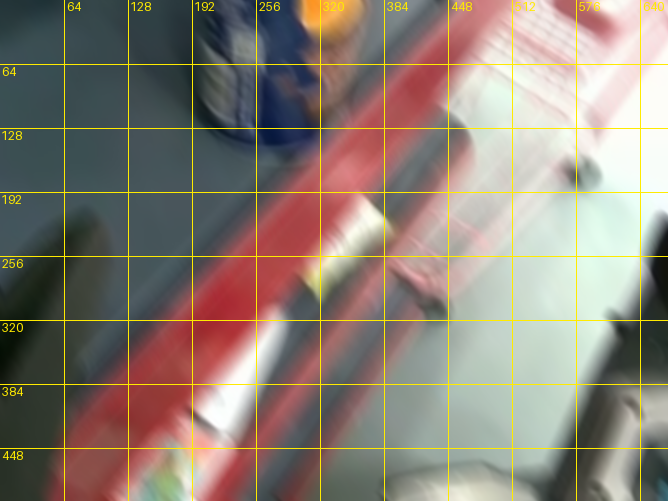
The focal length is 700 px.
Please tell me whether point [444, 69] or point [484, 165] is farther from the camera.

point [484, 165]

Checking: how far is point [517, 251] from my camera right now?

1.50 metres

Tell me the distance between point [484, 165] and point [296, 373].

1.00 metres

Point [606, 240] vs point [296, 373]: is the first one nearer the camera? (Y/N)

N

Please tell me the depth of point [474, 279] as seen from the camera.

1.44 metres

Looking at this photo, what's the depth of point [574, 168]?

1.65 metres

